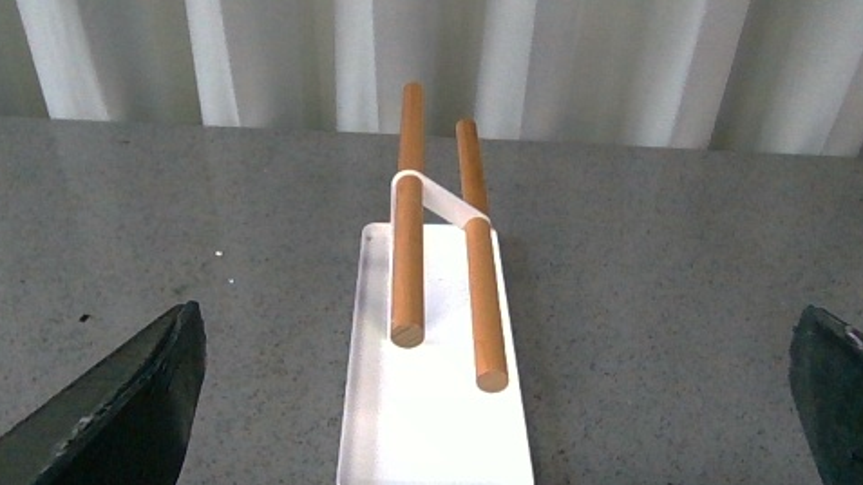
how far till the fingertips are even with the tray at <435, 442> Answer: 20.6 centimetres
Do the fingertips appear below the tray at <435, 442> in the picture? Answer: No
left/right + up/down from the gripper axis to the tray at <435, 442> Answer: Left 0.3 centimetres, then down 26.5 centimetres
